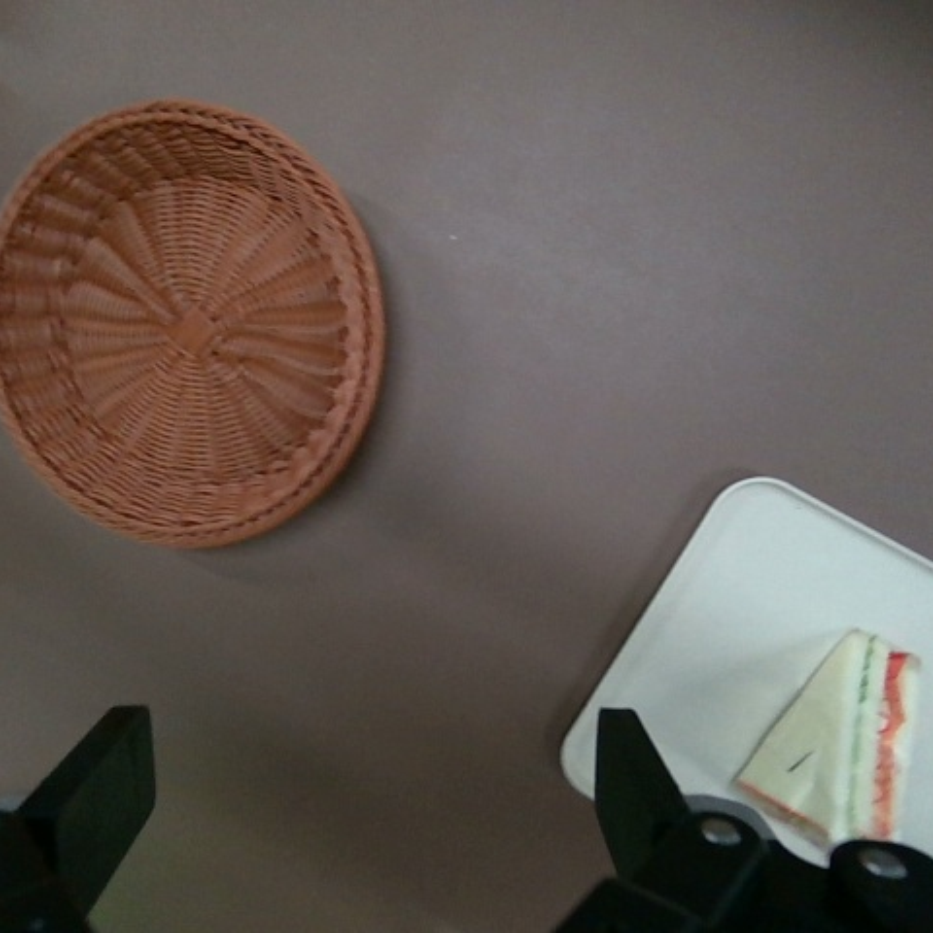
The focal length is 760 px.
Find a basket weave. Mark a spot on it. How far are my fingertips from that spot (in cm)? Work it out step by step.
Where the fingertips would meet: at (380, 718), depth ≈ 16.3 cm
Basket weave: at (183, 315), depth ≈ 53.8 cm
Ahead = object depth - fingertip depth = 53.8 - 16.3 = 37.5 cm
Right of the fingertips ≈ -16.9 cm
Down from the fingertips ≈ -16.7 cm
Total distance = √(ahead² + right² + down²) = √(37.5² + (-16.9)² + (-16.7)²) = 44.4 cm
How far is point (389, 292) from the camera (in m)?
0.53
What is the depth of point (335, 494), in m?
0.56
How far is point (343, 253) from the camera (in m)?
0.49
